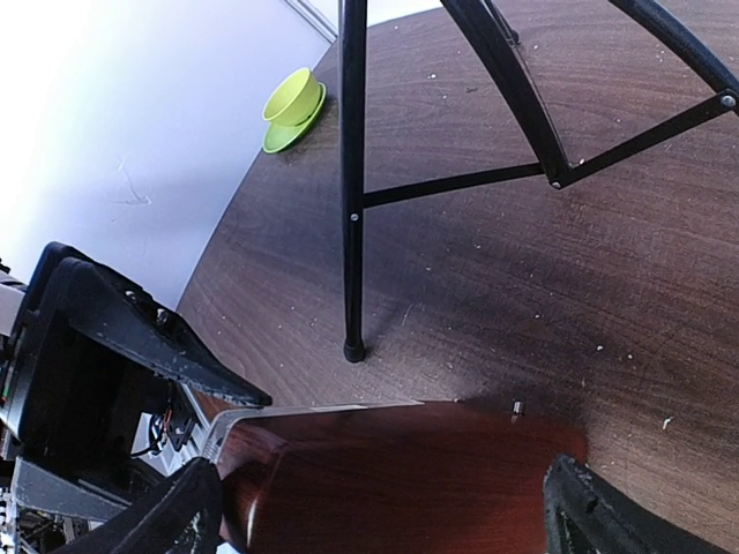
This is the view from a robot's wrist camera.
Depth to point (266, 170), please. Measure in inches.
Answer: 25.0 inches
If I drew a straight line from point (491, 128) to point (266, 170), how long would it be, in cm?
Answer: 41.2 centimetres
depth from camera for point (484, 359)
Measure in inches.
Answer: 10.7 inches
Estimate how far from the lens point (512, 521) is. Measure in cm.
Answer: 14.2 centimetres
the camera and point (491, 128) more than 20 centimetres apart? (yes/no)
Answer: yes
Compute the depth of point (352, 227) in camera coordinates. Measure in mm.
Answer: 234 millimetres
